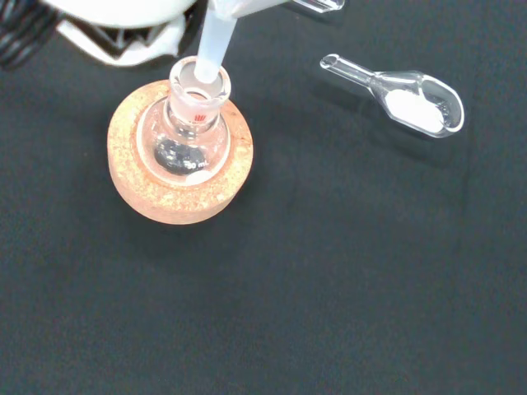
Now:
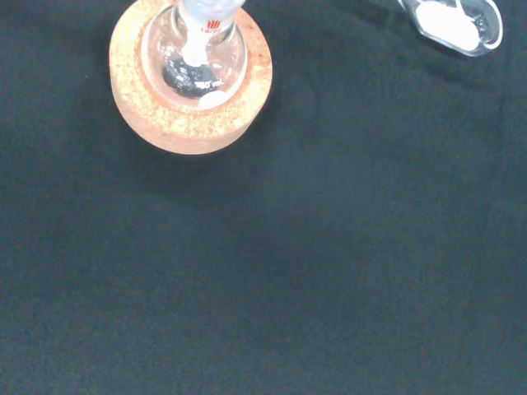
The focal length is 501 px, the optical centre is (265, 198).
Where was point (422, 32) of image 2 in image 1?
[390, 116]
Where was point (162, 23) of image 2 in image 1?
[156, 112]
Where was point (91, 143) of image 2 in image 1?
[87, 214]
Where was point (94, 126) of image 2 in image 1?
[91, 199]
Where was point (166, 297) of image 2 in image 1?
[150, 360]
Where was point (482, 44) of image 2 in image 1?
[445, 127]
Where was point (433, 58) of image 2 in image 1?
[402, 138]
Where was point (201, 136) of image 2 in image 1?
[187, 209]
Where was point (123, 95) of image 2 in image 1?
[118, 173]
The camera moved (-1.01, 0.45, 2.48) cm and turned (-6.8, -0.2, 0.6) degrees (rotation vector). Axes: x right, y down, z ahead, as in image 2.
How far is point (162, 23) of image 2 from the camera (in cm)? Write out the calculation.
In image 1: (156, 112)
Lens distortion: small
With the camera's turn undone = (156, 112) rotated by (6.8, 0.2, -0.6) degrees = (154, 50)
Shift in y = 50 - 23 = 27 px
Pixels from centre = 50 - 198 = -148 px
Depth = (focal length * move down - pixels from centre * move ahead) / shift = (501 * 0.45 - (-148) * 2.48) / 27 = (225.45 - (-367.04)) / 27 = 592.49 / 27 = 21.9 cm
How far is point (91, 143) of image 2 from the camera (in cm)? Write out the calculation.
In image 1: (87, 214)
Lens distortion: small
With the camera's turn undone = (87, 214) rotated by (6.8, 0.2, -0.6) degrees = (88, 156)
Shift in y = 156 - 143 = 13 px
Pixels from centre = 156 - 198 = -42 px
Depth = (focal length * move down - pixels from centre * move ahead) / shift = (501 * 0.45 - (-42) * 2.48) / 13 = (225.45 - (-104.16)) / 13 = 329.61 / 13 = 25.4 cm
